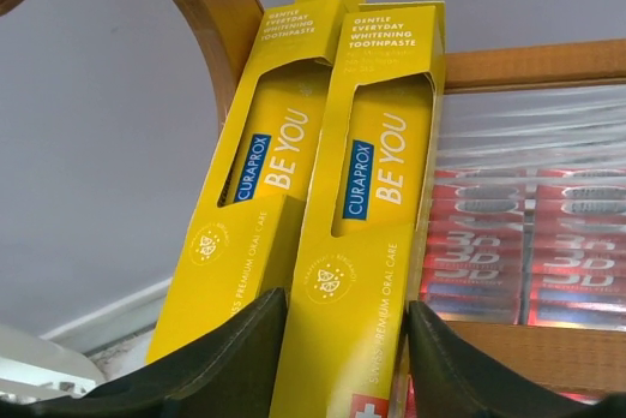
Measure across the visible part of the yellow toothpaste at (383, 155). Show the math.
True span ≈ 2.8 cm
Endpoints: (346, 150), (424, 162)
Apparent span = √((424 - 346)² + (162 - 150)²) = 79 px
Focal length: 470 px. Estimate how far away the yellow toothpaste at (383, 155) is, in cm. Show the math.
Distance = focal length · true span / apparent span = 470 · 2.8 / 79 = 16.7 cm
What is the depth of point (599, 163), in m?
0.268
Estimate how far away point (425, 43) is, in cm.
16.9
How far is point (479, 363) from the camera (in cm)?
9.3
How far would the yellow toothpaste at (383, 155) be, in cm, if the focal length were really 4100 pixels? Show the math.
Distance = focal length · true span / apparent span = 4100 · 2.8 / 79 = 145.3 cm
